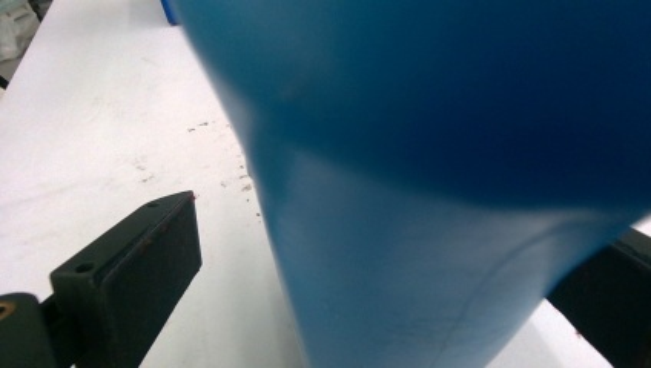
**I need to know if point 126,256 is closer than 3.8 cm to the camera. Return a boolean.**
false

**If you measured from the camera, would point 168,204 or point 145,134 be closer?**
point 168,204

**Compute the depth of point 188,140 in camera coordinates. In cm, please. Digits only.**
24.5

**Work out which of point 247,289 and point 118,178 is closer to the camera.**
point 247,289

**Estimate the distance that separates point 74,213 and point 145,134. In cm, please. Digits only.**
7.5

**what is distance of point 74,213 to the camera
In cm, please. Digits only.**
20.3

